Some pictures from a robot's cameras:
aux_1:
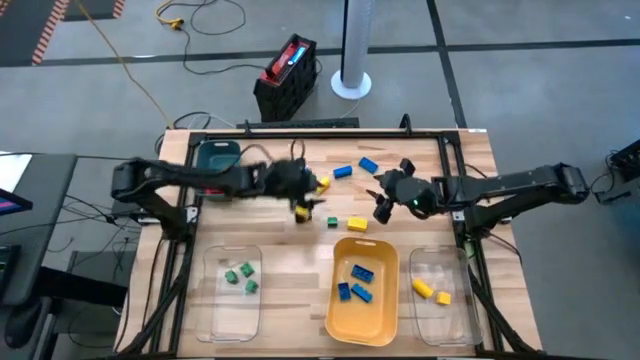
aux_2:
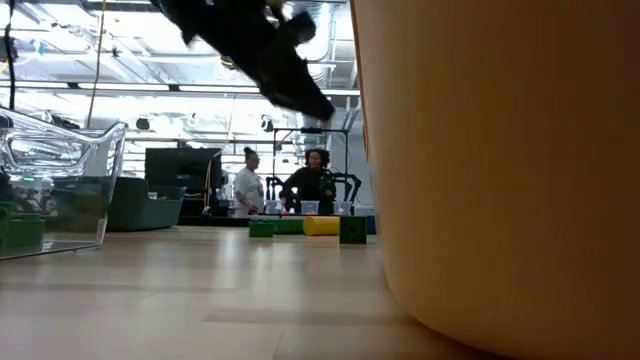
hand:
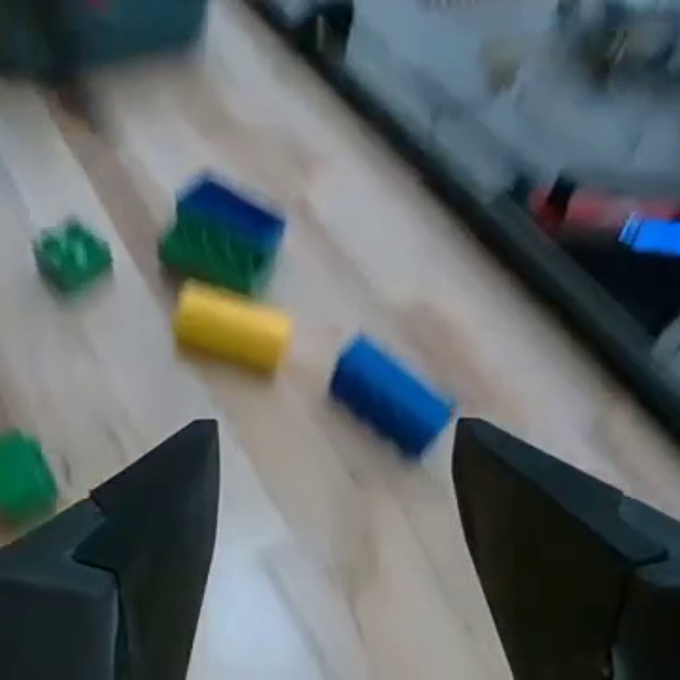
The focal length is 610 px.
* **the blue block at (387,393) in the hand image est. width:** 4 cm
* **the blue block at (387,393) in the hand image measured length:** 6 cm
